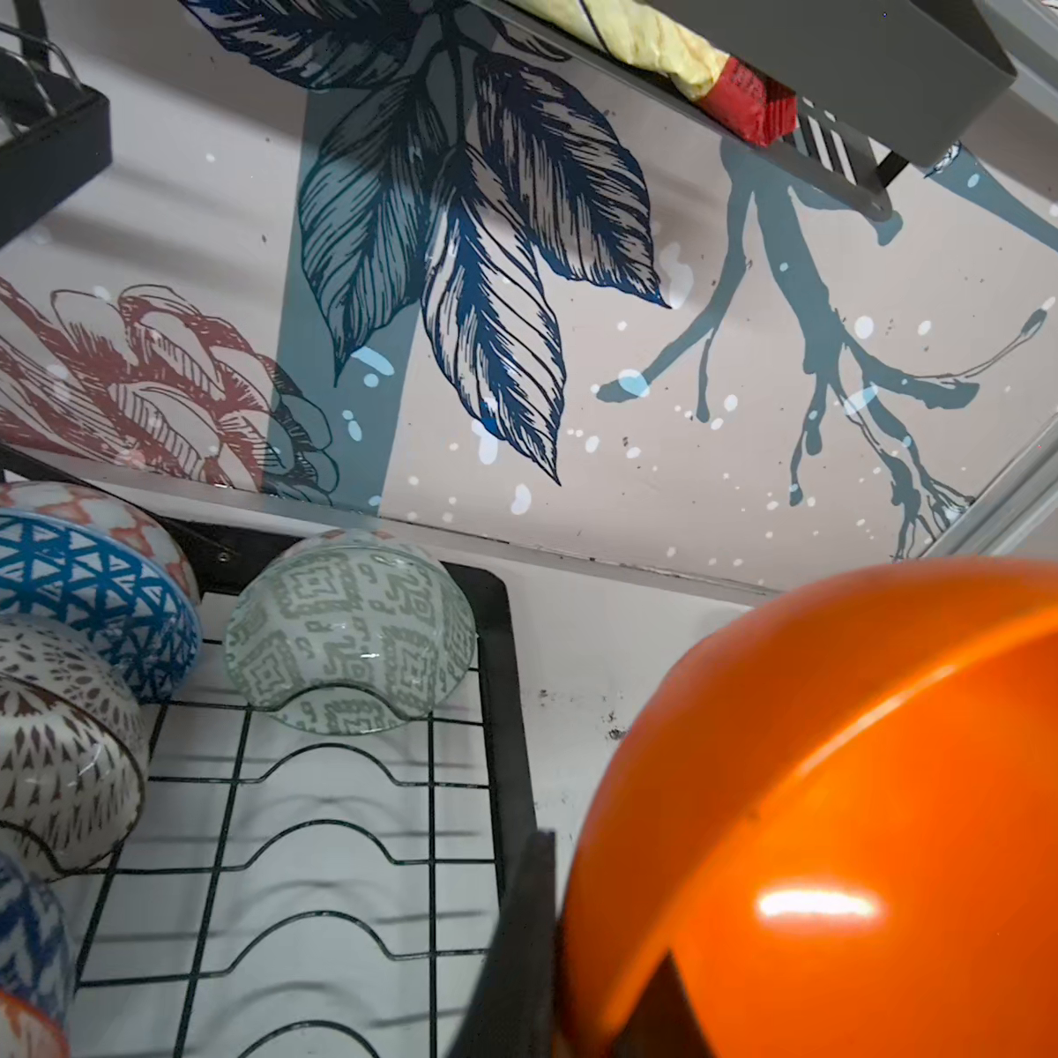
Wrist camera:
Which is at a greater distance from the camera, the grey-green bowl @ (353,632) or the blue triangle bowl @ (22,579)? grey-green bowl
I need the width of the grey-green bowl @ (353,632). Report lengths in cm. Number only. 11.9
